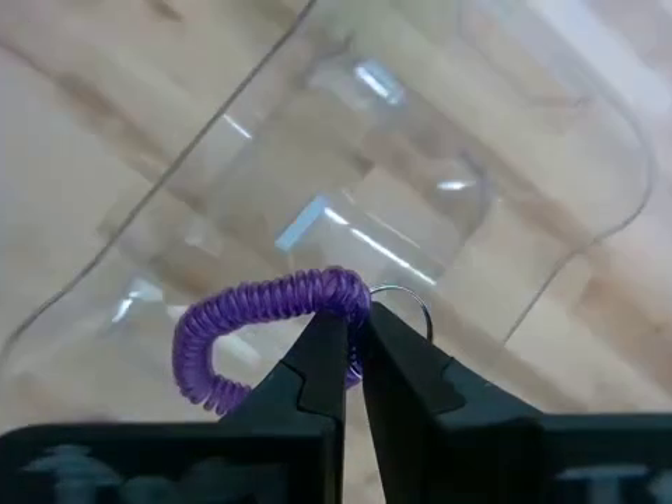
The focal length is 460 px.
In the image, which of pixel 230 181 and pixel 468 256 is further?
pixel 468 256

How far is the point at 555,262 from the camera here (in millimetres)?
319

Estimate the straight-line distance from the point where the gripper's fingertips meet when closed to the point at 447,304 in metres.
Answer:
0.206

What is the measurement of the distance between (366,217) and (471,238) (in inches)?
2.89

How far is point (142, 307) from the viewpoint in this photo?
263 mm

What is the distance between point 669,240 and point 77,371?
16.11 inches

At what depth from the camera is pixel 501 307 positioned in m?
0.312

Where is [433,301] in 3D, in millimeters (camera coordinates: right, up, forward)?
(63, -33, 302)

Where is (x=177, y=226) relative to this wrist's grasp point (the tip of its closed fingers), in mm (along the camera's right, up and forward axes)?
(-100, 34, 156)

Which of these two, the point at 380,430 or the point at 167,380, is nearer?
the point at 380,430

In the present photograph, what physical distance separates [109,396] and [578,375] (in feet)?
1.024

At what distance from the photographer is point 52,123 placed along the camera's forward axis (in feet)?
0.814

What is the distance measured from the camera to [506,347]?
1.031ft

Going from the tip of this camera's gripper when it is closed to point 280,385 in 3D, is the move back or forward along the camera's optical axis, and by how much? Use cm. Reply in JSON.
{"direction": "back", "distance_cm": 4.4}

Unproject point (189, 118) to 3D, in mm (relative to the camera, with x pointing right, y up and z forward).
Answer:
(-86, 78, 264)

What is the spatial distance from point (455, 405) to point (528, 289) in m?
0.279

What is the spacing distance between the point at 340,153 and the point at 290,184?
37 millimetres

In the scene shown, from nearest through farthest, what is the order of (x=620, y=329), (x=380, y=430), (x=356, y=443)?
1. (x=380, y=430)
2. (x=356, y=443)
3. (x=620, y=329)

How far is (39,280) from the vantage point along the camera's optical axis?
25.1 centimetres

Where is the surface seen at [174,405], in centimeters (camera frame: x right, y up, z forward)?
(-9.7, -9.2, 26.9)

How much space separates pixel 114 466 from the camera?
0.112 ft

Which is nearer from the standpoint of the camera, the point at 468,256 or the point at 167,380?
the point at 167,380

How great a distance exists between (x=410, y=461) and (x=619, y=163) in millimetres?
332

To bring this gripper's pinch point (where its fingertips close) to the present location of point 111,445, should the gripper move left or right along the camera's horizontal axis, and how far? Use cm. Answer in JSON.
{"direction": "left", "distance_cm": 2.3}

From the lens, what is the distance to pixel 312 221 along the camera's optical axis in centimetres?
28.2

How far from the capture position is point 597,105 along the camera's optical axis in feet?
1.053

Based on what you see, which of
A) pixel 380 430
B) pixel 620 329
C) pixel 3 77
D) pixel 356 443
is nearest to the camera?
pixel 380 430
